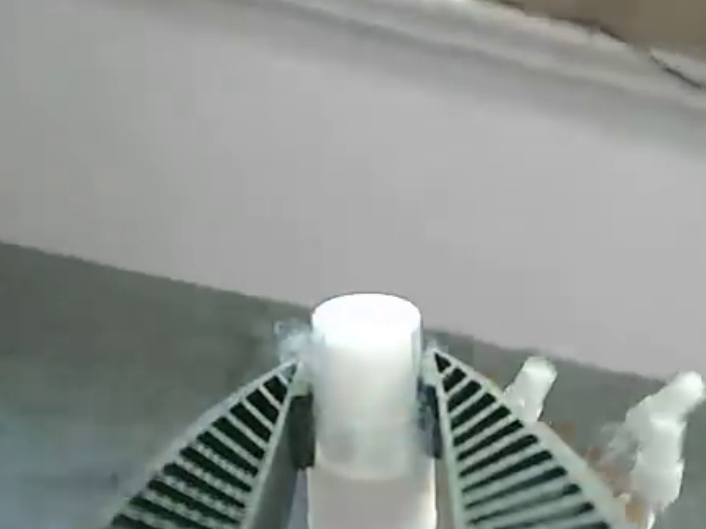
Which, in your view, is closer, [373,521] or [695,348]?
[373,521]

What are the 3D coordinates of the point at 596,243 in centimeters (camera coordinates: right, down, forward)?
(18.5, -1.6, 54.7)

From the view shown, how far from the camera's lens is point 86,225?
0.549 metres

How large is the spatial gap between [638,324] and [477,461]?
53.3 cm

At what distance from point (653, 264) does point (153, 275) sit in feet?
1.284

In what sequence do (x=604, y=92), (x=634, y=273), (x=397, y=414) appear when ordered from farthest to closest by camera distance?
(x=634, y=273)
(x=604, y=92)
(x=397, y=414)

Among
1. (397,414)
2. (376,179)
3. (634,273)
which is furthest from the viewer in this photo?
(634,273)

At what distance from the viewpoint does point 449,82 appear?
476mm

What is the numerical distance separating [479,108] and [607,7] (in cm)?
10.5

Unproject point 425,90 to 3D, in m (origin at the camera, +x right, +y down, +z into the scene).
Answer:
(0.049, -0.116, 0.480)

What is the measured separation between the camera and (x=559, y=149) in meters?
0.503

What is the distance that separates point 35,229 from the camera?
1.813 ft

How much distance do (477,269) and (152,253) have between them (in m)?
0.257

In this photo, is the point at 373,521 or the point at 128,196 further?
the point at 128,196

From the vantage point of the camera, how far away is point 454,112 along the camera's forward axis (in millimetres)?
489

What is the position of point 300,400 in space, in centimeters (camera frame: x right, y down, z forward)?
(-0.9, 2.4, 12.5)

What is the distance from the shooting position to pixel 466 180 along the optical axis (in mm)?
519

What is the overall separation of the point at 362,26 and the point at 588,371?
1.120ft

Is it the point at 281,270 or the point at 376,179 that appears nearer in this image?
the point at 376,179

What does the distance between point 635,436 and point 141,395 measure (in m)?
0.301

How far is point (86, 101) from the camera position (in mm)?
492

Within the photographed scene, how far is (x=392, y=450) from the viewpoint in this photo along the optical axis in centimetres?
12.9

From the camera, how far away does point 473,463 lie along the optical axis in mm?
101
